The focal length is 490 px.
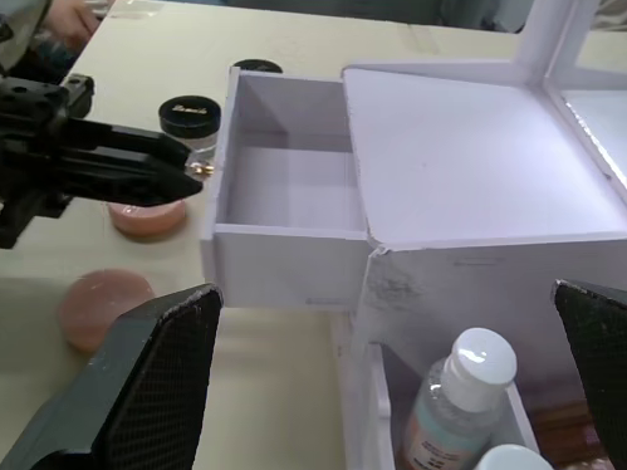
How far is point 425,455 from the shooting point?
0.19 meters

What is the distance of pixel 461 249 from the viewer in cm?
19.0

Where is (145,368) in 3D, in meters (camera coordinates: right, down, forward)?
(-0.023, 0.018, 0.067)

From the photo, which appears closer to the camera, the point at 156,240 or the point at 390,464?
the point at 390,464

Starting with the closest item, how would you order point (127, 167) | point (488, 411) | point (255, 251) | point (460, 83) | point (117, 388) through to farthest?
point (117, 388), point (488, 411), point (255, 251), point (127, 167), point (460, 83)

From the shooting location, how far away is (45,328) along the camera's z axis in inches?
11.68

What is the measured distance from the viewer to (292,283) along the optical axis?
21.1 cm

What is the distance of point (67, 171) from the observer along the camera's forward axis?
0.795 feet

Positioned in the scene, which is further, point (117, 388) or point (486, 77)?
point (486, 77)

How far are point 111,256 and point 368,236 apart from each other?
214 mm

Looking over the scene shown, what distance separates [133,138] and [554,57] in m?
0.25

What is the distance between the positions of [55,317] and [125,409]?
27.6 cm

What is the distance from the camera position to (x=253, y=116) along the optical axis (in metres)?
0.31

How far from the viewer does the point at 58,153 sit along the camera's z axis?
0.24 meters

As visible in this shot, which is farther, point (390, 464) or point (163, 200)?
point (163, 200)

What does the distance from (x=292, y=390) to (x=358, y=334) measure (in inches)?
2.89

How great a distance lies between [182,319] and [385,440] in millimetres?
144

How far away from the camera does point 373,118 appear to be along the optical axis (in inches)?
10.46

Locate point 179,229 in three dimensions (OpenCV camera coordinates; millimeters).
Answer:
(-97, -4, 365)

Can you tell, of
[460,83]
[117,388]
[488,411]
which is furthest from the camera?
[460,83]

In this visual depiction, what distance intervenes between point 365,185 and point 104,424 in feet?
0.57

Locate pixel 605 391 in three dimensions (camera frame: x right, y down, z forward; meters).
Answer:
(0.051, 0.027, 0.081)

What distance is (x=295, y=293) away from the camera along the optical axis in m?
0.21
